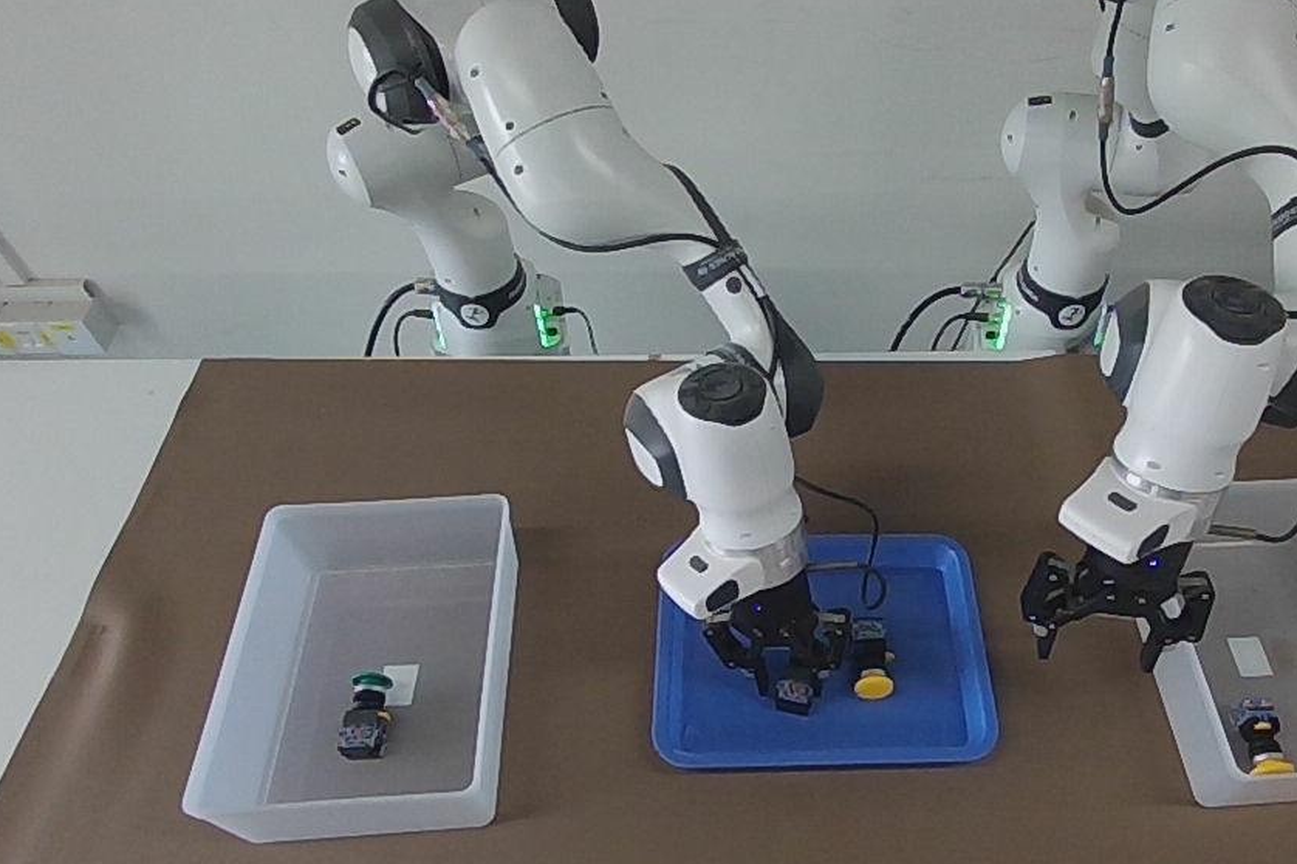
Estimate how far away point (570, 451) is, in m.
1.15
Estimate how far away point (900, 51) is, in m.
1.55
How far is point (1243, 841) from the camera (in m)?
0.89
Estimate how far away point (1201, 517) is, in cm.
69.8
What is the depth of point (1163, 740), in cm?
94.0
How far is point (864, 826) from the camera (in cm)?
88.6
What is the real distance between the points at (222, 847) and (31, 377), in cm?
73.6
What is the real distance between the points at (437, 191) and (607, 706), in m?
0.65
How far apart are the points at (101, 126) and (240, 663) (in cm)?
126.5
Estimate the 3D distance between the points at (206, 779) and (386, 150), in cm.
68.8
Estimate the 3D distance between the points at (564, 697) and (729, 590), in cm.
27.5
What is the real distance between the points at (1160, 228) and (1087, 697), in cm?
124.9
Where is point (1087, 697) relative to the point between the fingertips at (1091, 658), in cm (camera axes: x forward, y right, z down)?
12.2, 3.5, 5.4
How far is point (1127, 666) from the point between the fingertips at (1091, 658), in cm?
16.8
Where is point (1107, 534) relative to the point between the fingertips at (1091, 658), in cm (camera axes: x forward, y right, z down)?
-16.9, -4.4, -10.9
